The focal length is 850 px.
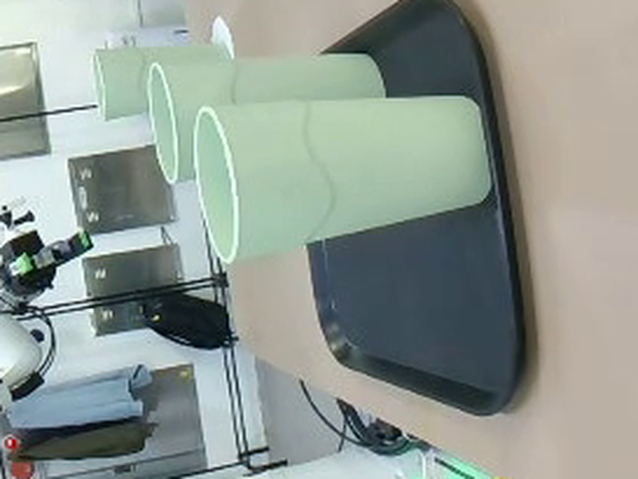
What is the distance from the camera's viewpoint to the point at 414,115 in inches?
18.52

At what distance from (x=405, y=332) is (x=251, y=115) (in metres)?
0.257

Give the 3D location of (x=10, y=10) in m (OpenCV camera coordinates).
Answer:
(-1.579, -1.230, 4.146)

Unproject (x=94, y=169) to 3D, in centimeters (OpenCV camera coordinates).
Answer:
(-113.3, -36.6, 421.4)

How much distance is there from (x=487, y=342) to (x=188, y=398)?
12.956 feet

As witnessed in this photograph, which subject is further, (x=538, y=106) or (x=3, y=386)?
(x=3, y=386)

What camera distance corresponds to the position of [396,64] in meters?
0.576

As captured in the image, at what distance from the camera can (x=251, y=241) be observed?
1.434ft

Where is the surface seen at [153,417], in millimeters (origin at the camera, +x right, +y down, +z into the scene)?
(-847, 919, 4260)

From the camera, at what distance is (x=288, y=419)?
4.020 meters

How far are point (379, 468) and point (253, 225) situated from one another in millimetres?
653

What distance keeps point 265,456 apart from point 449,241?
158.33 inches

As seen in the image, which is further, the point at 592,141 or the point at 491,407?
the point at 491,407

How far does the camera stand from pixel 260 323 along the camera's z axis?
3.425 ft

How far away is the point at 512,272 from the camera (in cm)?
47.5

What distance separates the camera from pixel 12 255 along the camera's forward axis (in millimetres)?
1150

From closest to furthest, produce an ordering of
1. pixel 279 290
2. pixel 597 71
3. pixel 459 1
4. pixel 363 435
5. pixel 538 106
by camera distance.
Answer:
pixel 597 71
pixel 538 106
pixel 459 1
pixel 279 290
pixel 363 435

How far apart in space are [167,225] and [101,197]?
366 millimetres

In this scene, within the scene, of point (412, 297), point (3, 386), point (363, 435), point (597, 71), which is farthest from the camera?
point (3, 386)

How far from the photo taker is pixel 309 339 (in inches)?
34.13

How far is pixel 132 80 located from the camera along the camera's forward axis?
932 millimetres

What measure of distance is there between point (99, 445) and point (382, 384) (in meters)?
3.492
